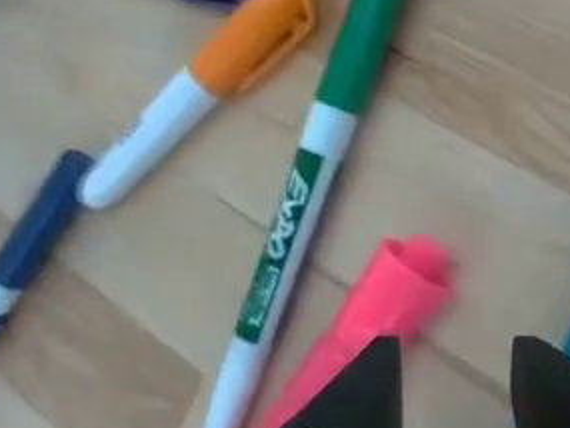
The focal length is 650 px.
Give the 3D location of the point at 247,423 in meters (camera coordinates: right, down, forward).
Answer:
(-0.009, 0.054, 0.170)

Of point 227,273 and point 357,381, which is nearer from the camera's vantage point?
point 357,381

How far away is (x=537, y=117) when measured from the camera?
0.442 ft

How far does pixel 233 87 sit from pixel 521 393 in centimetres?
10.7

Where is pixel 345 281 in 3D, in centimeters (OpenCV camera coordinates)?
(1.5, 1.6, 15.7)

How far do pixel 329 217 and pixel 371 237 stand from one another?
0.01 m

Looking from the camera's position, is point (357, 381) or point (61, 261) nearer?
point (357, 381)

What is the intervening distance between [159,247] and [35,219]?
0.128 feet

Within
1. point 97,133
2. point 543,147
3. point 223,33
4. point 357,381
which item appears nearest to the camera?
point 357,381

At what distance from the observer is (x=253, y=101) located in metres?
0.17

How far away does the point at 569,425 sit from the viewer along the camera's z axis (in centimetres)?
7.3

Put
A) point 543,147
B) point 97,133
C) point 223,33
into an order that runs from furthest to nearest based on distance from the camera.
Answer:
point 97,133, point 223,33, point 543,147

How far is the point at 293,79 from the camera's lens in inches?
6.57

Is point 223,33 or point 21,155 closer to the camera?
point 223,33

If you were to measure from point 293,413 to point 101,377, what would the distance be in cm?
7.4

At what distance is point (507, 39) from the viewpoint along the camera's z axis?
0.14 meters

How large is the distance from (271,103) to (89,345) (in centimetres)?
9.1

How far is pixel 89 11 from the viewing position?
0.20 meters

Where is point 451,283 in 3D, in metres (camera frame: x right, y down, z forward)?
(0.038, 0.016, 0.143)

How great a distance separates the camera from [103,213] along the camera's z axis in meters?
0.20

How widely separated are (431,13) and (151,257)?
100mm

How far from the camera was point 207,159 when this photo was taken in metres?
0.18

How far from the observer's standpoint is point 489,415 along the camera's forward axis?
5.43 inches
